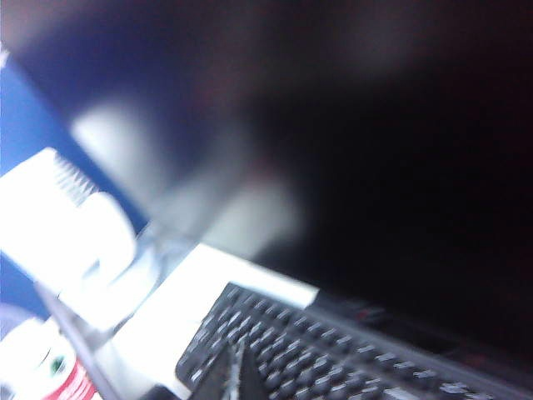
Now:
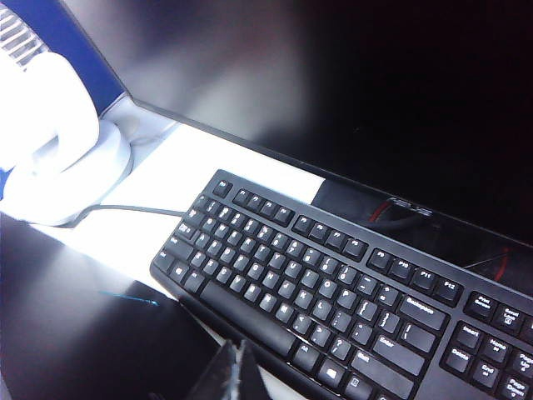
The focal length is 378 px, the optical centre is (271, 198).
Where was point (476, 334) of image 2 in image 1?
out of view
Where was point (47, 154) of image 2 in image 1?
[91, 274]
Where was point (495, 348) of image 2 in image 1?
out of view
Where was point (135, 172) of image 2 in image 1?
[162, 286]
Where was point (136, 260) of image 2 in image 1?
[159, 367]
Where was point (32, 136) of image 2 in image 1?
[80, 262]
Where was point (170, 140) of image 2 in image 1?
[192, 256]
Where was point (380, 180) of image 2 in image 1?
[334, 290]
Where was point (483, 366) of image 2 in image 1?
out of view
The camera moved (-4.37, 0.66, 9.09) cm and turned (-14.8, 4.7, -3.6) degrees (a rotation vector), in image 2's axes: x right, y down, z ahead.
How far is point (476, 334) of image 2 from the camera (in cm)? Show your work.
Match in image 1: out of view, so can't triangulate
Depth by eye ≈ 28.3 cm
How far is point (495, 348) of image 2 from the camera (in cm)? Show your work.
Match in image 1: out of view, so can't triangulate
Depth by eye ≈ 27.5 cm
